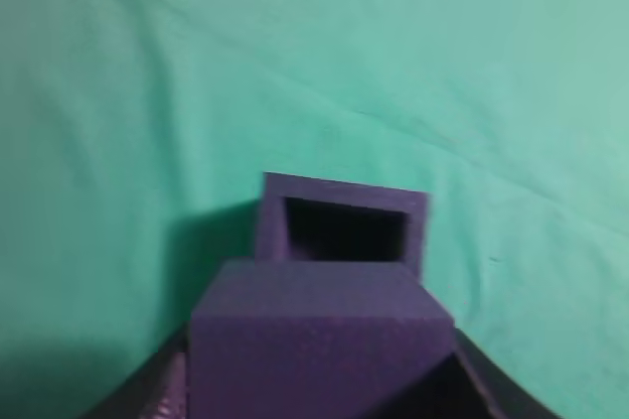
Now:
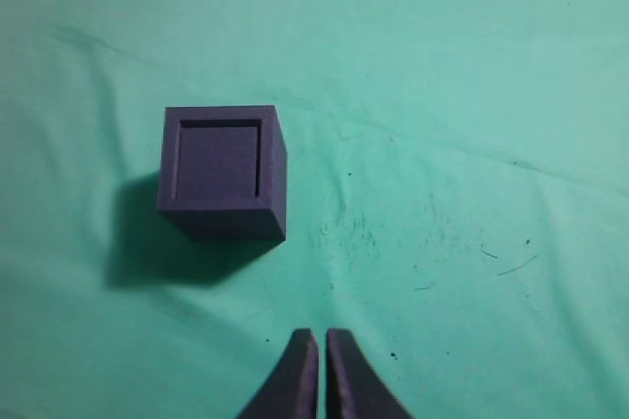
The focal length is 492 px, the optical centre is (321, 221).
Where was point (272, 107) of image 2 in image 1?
[423, 195]
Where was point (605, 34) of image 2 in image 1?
out of view
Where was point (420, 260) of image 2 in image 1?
[571, 400]
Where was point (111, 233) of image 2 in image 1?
[159, 289]
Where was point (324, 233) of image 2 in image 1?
hidden
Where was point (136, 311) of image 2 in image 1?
hidden
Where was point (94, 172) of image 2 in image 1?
[140, 197]
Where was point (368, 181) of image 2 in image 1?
[518, 274]
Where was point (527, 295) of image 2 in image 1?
out of view
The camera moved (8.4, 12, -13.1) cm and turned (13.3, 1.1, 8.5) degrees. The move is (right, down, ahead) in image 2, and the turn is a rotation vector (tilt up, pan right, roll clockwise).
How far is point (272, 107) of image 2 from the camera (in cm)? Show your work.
In image 1: (423, 195)
Lens distortion: small
With the camera's turn undone = (423, 195) rotated by (-13.3, -1.1, -8.5) degrees = (418, 295)
Parallax in y = 295 − 107 = 188 px
Pixels from centre = 295 − 221 = 74 px
Depth = (focal length × move down − pixels from centre × move ahead) / parallax = (492 × 12 − 74 × (-13.1)) / 188 = (5904 − (-969.4)) / 188 = 6873.4 / 188 = 36.6 cm
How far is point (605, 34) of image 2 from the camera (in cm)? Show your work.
In image 1: out of view, so can't triangulate
Depth ≈ 45.5 cm
